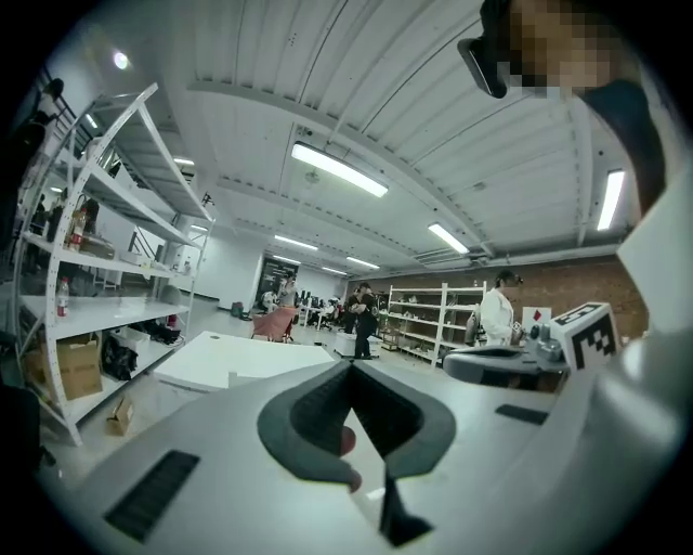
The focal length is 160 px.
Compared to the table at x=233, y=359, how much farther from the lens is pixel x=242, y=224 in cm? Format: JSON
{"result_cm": 364.6}
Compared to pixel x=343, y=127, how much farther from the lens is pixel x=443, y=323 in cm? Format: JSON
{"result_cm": 216.9}
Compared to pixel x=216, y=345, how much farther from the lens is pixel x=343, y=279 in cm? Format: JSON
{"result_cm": 473.2}
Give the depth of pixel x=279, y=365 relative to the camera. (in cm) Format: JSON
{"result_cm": 73.6}
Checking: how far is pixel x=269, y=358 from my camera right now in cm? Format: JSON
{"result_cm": 78.9}
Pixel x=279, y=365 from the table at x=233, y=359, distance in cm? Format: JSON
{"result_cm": 23.3}
